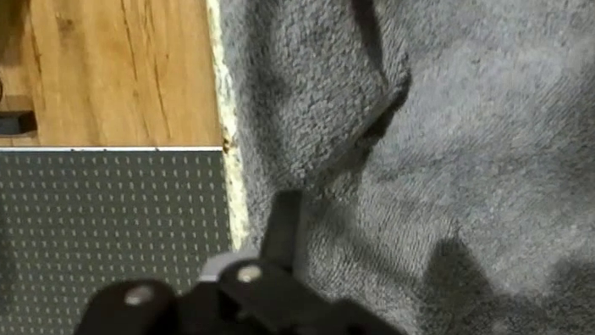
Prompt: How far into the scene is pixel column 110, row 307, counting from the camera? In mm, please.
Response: 107mm

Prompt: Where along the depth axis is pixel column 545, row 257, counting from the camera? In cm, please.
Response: 28.9cm

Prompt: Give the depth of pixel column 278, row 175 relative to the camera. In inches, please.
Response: 10.5in

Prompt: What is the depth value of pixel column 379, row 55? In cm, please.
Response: 30.2cm

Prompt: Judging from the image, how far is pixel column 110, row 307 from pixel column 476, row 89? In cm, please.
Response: 22.7cm

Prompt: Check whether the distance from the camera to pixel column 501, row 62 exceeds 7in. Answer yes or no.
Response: yes

